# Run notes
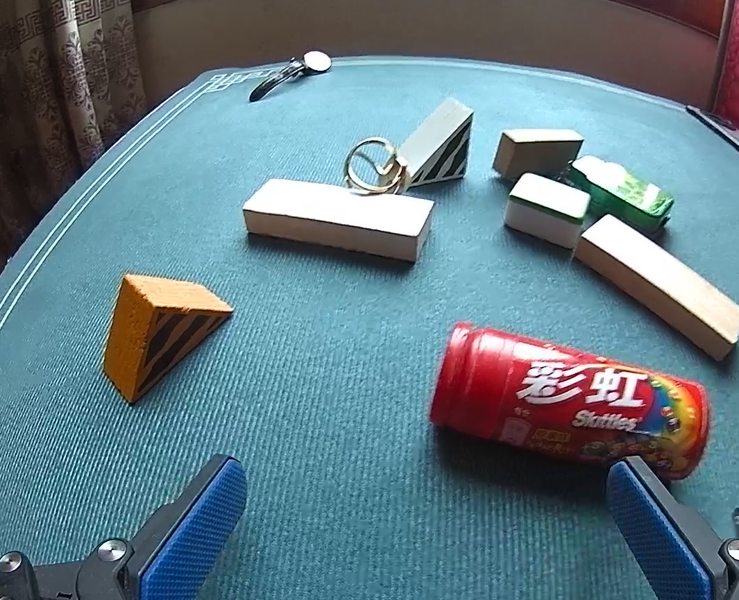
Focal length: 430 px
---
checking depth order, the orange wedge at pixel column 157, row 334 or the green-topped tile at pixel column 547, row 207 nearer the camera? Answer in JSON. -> {"estimate": "orange wedge"}
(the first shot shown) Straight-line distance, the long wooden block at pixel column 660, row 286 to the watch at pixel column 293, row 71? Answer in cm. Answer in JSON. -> {"estimate_cm": 39.2}
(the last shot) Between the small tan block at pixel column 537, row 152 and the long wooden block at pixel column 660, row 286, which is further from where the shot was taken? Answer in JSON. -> {"estimate": "small tan block"}
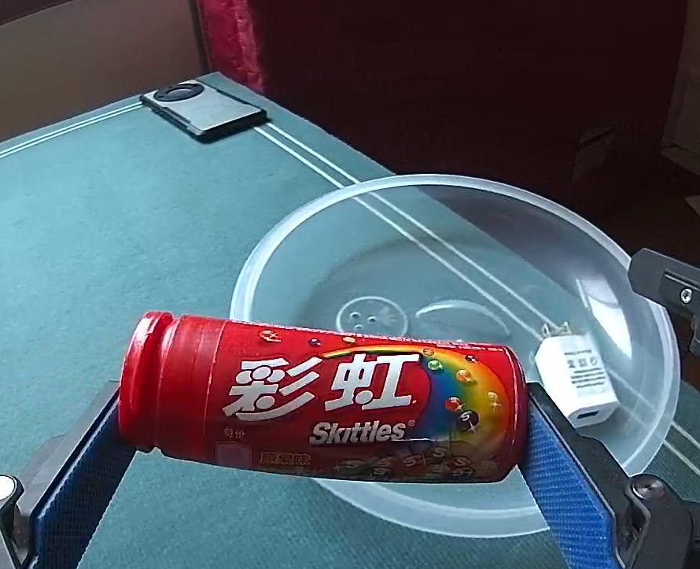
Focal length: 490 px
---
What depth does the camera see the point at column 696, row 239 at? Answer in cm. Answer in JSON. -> {"estimate_cm": 134.3}
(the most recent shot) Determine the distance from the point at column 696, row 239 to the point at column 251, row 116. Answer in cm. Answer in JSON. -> {"estimate_cm": 156.9}
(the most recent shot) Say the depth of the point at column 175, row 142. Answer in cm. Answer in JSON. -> {"estimate_cm": 41.6}
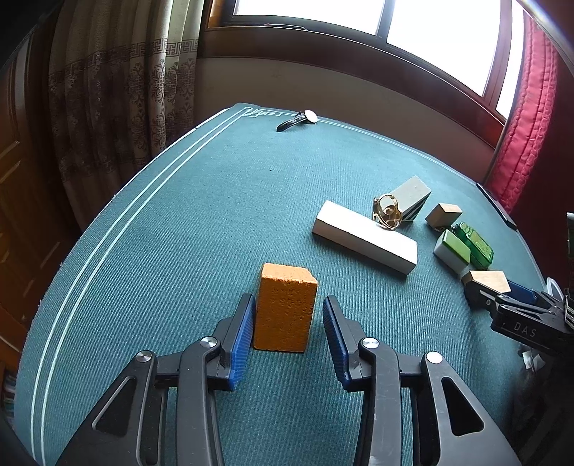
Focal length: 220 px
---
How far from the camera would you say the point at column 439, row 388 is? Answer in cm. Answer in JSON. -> {"estimate_cm": 4.8}
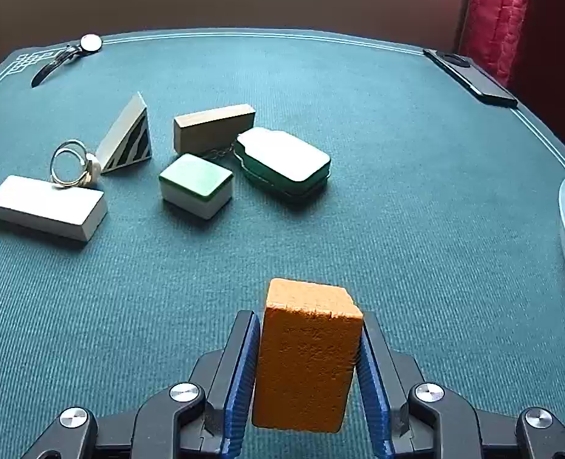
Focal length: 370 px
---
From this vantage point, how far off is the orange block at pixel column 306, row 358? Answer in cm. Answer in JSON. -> {"estimate_cm": 10.3}
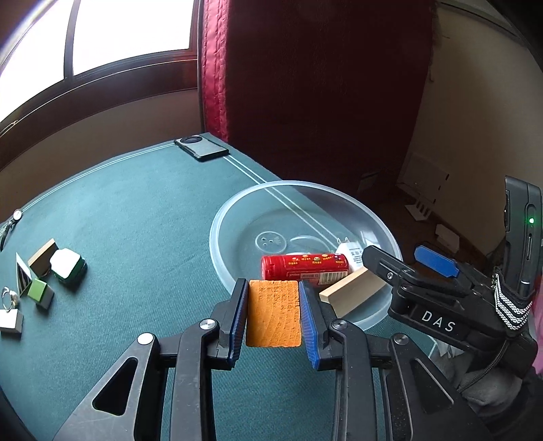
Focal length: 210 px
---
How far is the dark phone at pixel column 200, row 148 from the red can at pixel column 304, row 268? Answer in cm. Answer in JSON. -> {"estimate_cm": 38.0}
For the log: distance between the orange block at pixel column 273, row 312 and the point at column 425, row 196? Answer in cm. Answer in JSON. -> {"estimate_cm": 201.5}
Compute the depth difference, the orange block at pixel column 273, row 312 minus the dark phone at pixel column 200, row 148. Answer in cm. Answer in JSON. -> {"estimate_cm": -33.1}
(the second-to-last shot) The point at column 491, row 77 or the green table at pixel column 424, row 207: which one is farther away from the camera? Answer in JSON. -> {"estimate": "point at column 491, row 77"}
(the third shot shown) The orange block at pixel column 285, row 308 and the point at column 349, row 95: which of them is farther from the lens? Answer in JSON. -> {"estimate": "point at column 349, row 95"}
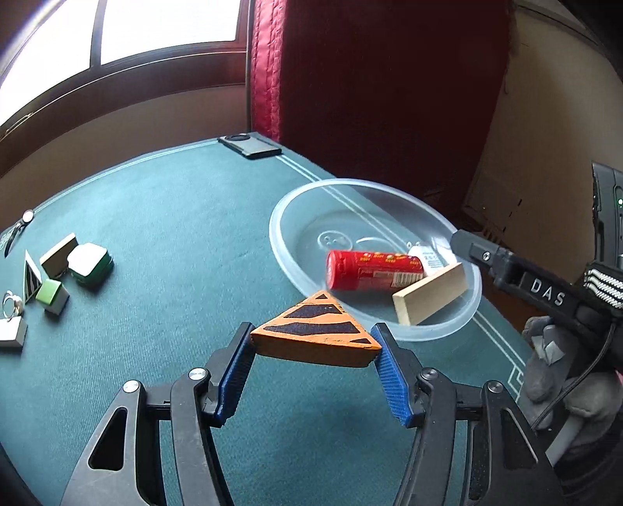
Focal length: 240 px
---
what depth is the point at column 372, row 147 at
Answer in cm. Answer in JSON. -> {"estimate_cm": 65.9}
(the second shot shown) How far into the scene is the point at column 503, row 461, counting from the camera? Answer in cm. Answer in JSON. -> {"estimate_cm": 10.2}
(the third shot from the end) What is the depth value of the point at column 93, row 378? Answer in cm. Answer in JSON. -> {"estimate_cm": 15.1}
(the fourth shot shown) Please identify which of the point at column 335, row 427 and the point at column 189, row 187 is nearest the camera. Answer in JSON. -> {"estimate": "point at column 335, row 427"}
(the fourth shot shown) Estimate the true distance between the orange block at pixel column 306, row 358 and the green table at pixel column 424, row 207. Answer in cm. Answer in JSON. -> {"estimate_cm": 18.4}
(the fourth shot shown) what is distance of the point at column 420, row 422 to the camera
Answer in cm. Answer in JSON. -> {"estimate_cm": 7.0}
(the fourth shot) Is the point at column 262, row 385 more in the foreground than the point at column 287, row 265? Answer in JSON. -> {"estimate": true}
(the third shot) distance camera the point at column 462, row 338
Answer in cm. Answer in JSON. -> {"estimate_cm": 12.8}
